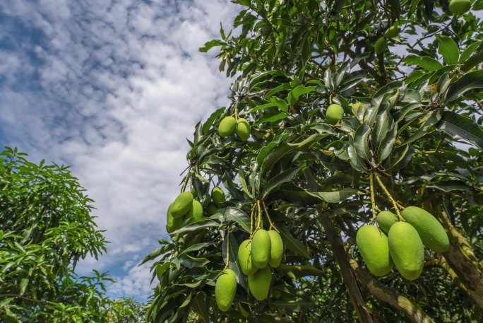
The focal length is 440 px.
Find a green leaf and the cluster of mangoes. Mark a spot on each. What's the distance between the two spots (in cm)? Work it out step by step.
Green leaf: at (287, 150), depth ≈ 108.3 cm
Cluster of mangoes: at (401, 242), depth ≈ 82.6 cm
Difference in the image plane ≈ 26.0 cm
Depth difference = 108.3 - 82.6 = 25.7 cm
Distance = √(difference in the image plane² + depth difference²) = √(26.0² + 25.7²) = 36.6 cm
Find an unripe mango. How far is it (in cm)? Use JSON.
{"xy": [406, 249], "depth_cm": 82.6}
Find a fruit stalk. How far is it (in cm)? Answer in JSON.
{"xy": [390, 198], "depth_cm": 88.1}
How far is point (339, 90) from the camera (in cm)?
144.5
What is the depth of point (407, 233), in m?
0.833
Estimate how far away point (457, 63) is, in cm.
109.2
